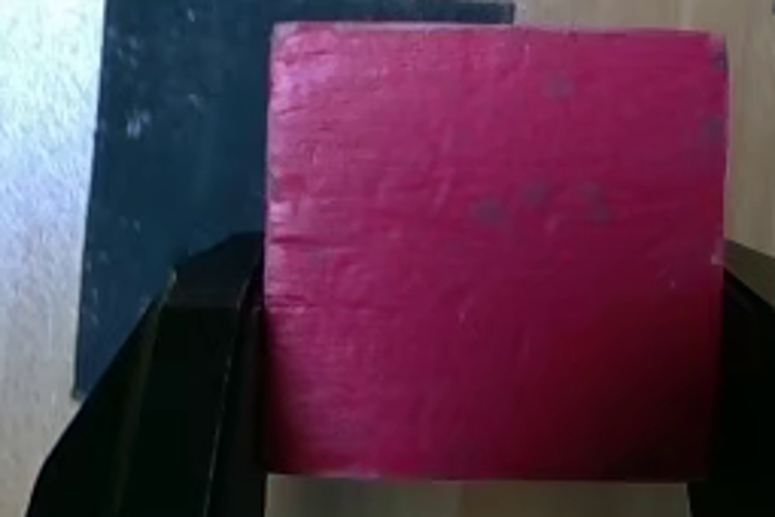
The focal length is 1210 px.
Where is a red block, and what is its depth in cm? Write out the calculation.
Location: (490, 247)
Edges: (266, 247), (722, 261)
Apparent size = sqrt((722 - 266)^2 + (261 - 247)^2) = 456 px
True size ≈ 3.9 cm
Distance = focal length * true size / apparent size = 1210 * 3.9 / 456 = 10.3 cm
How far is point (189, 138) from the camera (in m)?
0.15
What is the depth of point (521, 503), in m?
0.15
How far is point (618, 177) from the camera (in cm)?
10.2
